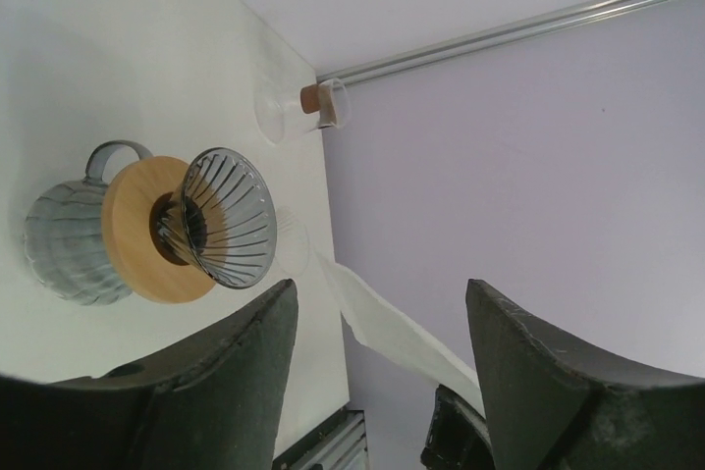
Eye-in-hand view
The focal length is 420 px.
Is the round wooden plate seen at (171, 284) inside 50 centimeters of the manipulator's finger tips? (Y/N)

Y.

